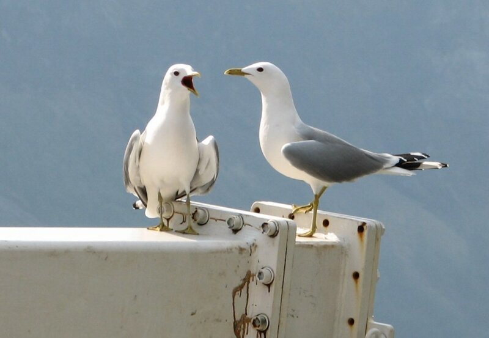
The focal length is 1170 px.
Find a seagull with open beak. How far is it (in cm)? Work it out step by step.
Position in the image: (170, 152)
Opposite edges: (160, 230), (182, 64)
Span in the image = sqrt((182 - 160)^2 + (230 - 64)^2) = 167 px
Physical span: about 25.2 cm
Depth = focal length * physical span / span in the image = 1170 * 25.2 / 167 = 176.6 cm
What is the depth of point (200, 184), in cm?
178.8
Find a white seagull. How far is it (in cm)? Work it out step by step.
Position in the image: (314, 143)
Opposite edges: (224, 73), (411, 174)
Span in the image = sqrt((411 - 224)^2 + (174 - 73)^2) = 213 px
Physical span: about 36.5 cm
Depth = focal length * physical span / span in the image = 1170 * 36.5 / 213 = 200.5 cm
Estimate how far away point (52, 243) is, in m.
1.262
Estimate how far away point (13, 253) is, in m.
1.239
